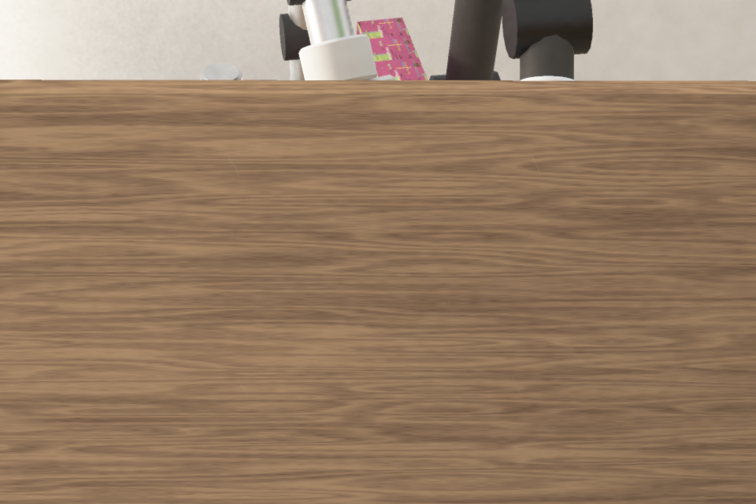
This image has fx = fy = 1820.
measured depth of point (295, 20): 2.2 m
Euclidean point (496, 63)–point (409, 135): 1.2 m
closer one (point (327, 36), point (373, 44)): point (327, 36)
